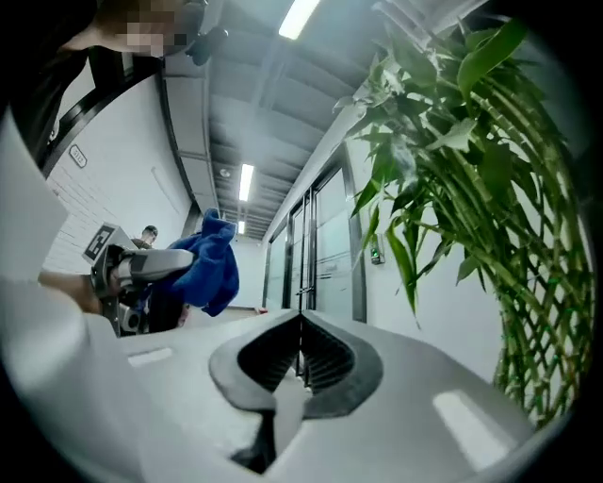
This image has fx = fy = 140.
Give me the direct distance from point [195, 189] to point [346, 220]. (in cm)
about 342.7 cm

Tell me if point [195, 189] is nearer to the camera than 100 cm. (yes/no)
no

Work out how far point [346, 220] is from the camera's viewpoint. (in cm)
about 128.4 cm

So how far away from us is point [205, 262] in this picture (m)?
about 0.142 m

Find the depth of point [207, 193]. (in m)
about 2.954 m

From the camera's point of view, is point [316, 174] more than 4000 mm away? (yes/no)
no

